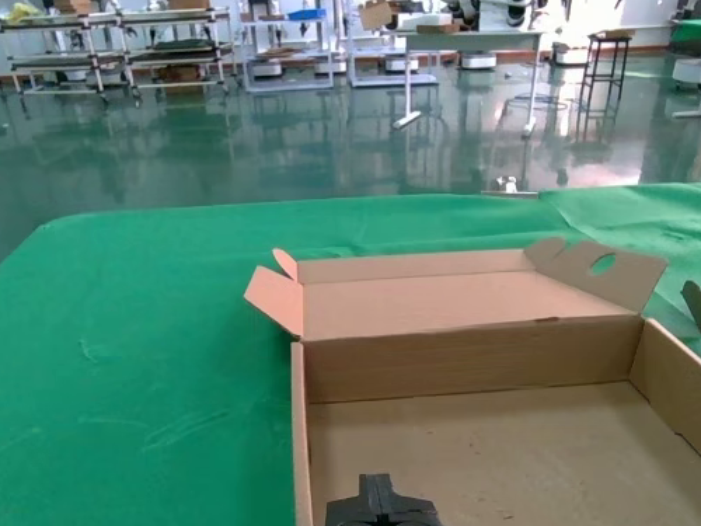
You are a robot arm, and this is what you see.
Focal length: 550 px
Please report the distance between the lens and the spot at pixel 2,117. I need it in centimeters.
447.1 centimeters

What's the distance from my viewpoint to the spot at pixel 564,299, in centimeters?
44.2 centimeters

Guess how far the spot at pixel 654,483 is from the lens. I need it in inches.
12.6 inches

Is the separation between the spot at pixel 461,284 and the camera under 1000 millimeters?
Yes

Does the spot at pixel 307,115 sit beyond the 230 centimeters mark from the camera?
Yes

